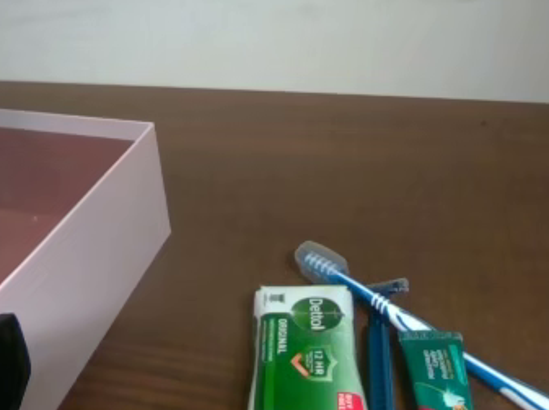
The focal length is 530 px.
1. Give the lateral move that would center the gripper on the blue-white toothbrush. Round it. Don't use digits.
One inch to the right
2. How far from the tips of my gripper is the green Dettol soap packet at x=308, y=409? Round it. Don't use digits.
Six inches
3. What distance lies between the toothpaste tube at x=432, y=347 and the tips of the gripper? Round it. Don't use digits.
Eight inches
